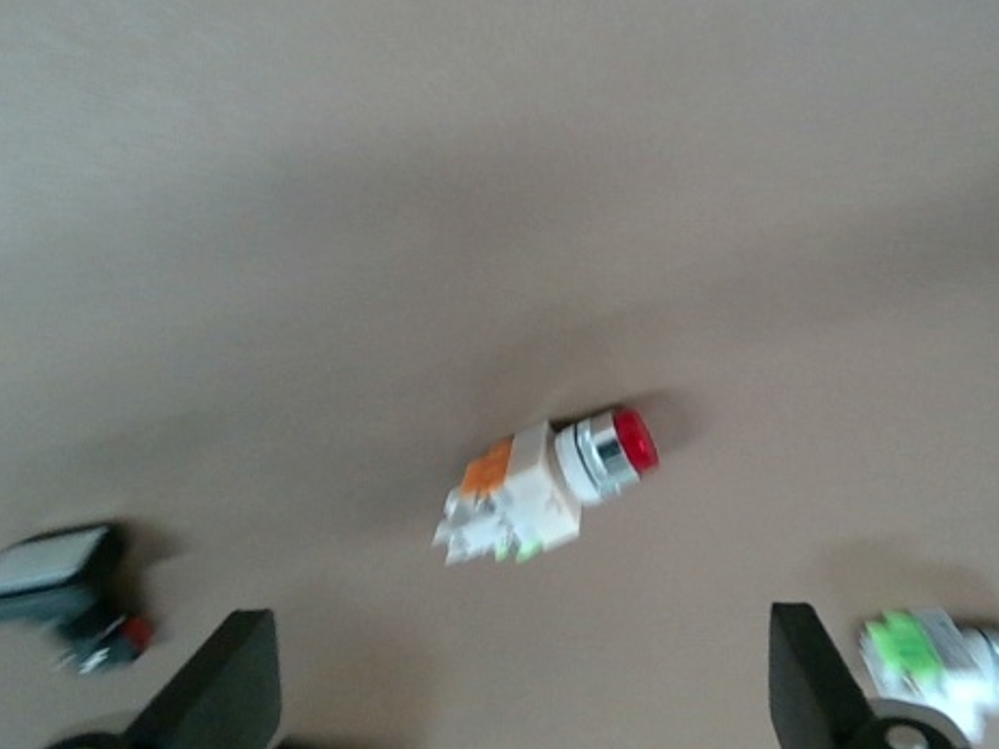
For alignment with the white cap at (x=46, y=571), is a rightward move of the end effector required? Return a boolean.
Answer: False
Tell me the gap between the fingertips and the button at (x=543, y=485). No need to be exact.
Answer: 124 mm.
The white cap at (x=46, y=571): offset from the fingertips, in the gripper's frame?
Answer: 194 mm left, 50 mm down and 147 mm forward.
